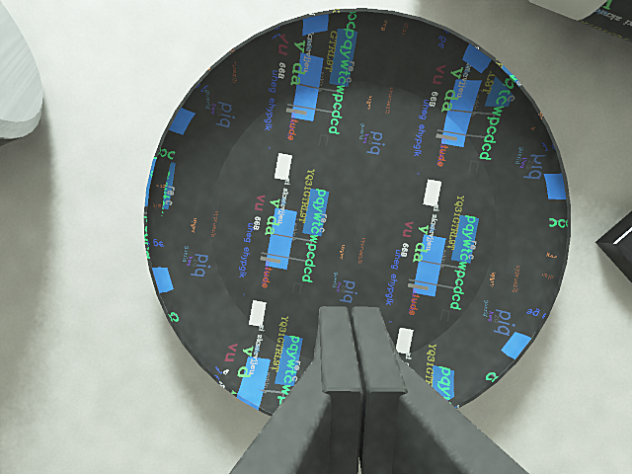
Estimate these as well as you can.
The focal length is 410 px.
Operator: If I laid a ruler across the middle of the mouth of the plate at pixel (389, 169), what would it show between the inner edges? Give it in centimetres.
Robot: 15 cm
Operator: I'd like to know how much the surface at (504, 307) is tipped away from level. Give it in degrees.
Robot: 27 degrees
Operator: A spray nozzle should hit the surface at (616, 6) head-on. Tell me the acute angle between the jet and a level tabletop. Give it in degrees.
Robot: 8 degrees
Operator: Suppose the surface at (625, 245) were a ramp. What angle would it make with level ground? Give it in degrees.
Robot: 1 degree
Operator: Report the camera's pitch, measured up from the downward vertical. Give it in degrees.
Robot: 3 degrees
